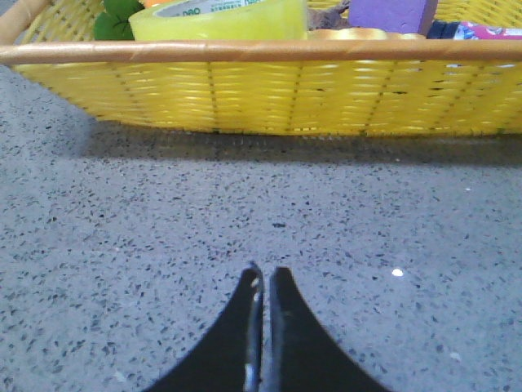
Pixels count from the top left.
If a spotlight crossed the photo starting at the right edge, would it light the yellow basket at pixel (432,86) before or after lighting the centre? Before.
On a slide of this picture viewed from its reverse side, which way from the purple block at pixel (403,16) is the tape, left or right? Right.
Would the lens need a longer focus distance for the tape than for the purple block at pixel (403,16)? No.
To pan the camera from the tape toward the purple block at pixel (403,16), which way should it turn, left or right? Right.
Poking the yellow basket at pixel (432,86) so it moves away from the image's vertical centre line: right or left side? Left.
